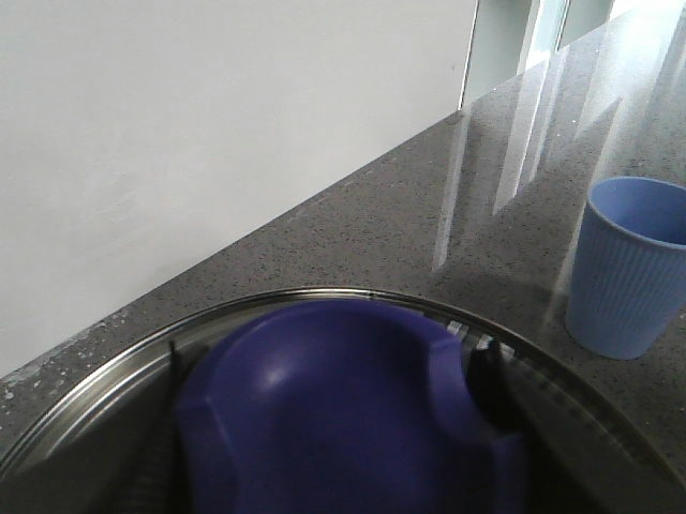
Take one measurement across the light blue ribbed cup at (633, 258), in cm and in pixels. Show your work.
Actual size ≈ 12.3 cm
Edges: (618, 357), (646, 177)
Size in the image = sqrt((646 - 618)^2 + (357 - 177)^2) = 182 px
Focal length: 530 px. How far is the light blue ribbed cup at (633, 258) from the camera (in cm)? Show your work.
Distance from the camera = focal length * actual size / size in the image = 530 * 12.3 / 182 = 35.8 cm
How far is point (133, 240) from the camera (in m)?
0.365
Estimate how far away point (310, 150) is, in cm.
49.4
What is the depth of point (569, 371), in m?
0.172
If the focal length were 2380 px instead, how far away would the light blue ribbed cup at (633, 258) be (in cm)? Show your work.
Distance from the camera = focal length * actual size / size in the image = 2380 * 12.3 / 182 = 160.8 cm
